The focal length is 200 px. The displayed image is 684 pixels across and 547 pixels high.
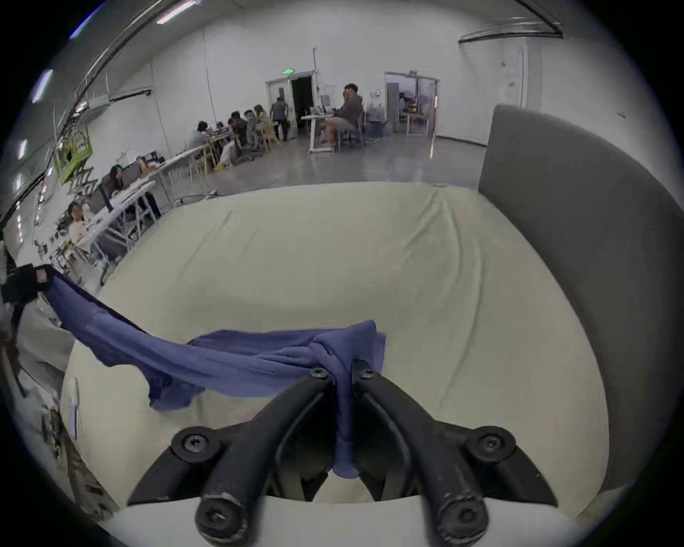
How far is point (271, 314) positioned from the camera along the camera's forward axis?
42.9cm

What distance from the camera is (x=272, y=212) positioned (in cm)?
76.3

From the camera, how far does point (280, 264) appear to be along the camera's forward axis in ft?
1.777

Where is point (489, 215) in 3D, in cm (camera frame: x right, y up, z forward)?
(62.7, 24.6, 68.9)

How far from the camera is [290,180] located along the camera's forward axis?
8.038 ft

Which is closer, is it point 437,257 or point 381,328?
point 381,328

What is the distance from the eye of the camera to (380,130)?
4411 millimetres

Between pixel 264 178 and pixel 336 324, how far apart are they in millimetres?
2907

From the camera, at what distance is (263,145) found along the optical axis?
3870 mm

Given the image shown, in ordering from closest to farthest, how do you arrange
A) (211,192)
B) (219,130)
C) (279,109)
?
(211,192) < (219,130) < (279,109)

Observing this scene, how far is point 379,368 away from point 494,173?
3.263ft

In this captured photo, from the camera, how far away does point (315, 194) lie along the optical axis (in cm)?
86.1

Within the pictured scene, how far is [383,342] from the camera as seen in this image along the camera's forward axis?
36.6 centimetres

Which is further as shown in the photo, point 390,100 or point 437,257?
point 390,100

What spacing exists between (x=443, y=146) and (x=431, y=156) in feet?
5.656

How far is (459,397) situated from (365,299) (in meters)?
0.283

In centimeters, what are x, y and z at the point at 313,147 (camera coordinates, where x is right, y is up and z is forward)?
(-55.5, 245.3, 342.0)

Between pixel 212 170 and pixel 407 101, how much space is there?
5.844m

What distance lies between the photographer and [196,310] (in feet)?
1.452

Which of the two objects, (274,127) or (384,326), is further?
(274,127)

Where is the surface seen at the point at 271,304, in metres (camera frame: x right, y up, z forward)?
(-0.164, -0.071, 0.449)

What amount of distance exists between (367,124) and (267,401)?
18.806 feet

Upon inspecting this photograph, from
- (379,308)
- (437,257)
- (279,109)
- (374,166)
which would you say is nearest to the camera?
(379,308)
